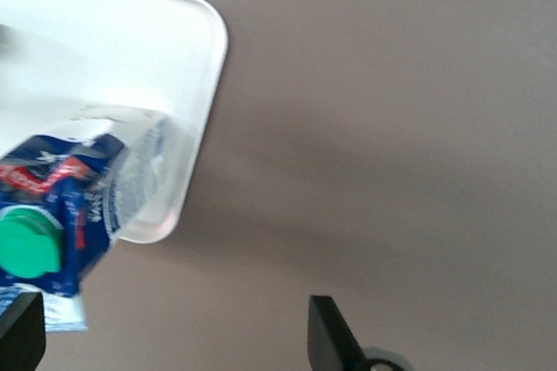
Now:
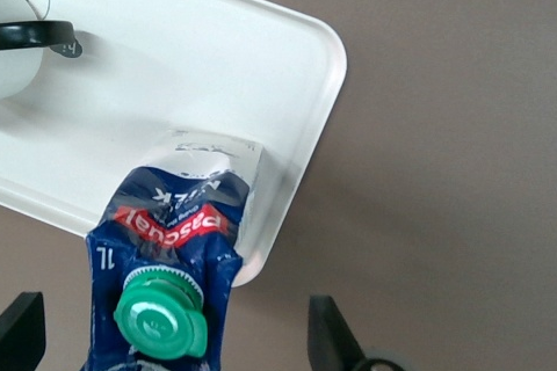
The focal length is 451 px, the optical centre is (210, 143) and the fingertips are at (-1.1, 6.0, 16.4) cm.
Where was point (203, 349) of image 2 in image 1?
[57, 266]
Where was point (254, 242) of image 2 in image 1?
[169, 201]
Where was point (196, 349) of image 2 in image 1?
[51, 266]
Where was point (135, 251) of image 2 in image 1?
[3, 195]
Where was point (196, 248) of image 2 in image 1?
[54, 190]
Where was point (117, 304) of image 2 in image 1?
out of view
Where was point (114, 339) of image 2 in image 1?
out of view
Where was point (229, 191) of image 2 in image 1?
[100, 148]
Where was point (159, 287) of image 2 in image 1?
[17, 219]
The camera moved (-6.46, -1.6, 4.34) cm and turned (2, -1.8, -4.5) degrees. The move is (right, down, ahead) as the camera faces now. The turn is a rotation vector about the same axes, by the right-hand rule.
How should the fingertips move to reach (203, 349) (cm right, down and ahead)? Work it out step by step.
In image 1: (57, 266)
Lens distortion: small
Without the rotation = (57, 266) rotated by (-2, 1.8, 4.5) degrees = (61, 270)
Disparity in x = 61 - 203 = -142 px
Pixels from centre = 61 - 210 = -149 px
Depth = (focal length * move right - pixels from centre * move ahead) / disparity = (451 * (-6.46) - (-149) * 4.34) / (-142) = (-2913.46 - (-646.66)) / (-142) = -2266.8 / (-142) = 16.0 cm
Right of the camera = (x - centre x) * depth / focal length = (203 - 210) * 16.0 / 451 = -0.2 cm
Down from the camera = (y - centre y) * depth / focal length = (349 - 143) * 16.0 / 451 = 7.3 cm
From the fingertips = (right, down, depth) - fingertips = (-0.2, 7.3, 16.0) - (-1.1, 6.0, 16.4) = (0.9, 1.3, -0.4) cm
Between the fingers? maybe
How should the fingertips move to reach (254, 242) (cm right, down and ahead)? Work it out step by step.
In image 1: (169, 201)
Lens distortion: small
Without the rotation = (169, 201) rotated by (-2, 1.8, 4.5) degrees = (178, 214)
Disparity in x = 178 - 254 = -76 px
Pixels from centre = 178 - 210 = -32 px
Depth = (focal length * move right - pixels from centre * move ahead) / disparity = (451 * (-6.46) - (-32) * 4.34) / (-76) = (-2913.46 - (-138.88)) / (-76) = -2774.58 / (-76) = 36.5 cm
Right of the camera = (x - centre x) * depth / focal length = (254 - 210) * 36.5 / 451 = 3.6 cm
Down from the camera = (y - centre y) * depth / focal length = (242 - 143) * 36.5 / 451 = 8.0 cm
From the fingertips = (right, down, depth) - fingertips = (3.6, 8.0, 36.5) - (-1.1, 6.0, 16.4) = (4.7, 2.0, 20.1) cm
Between the fingers? no
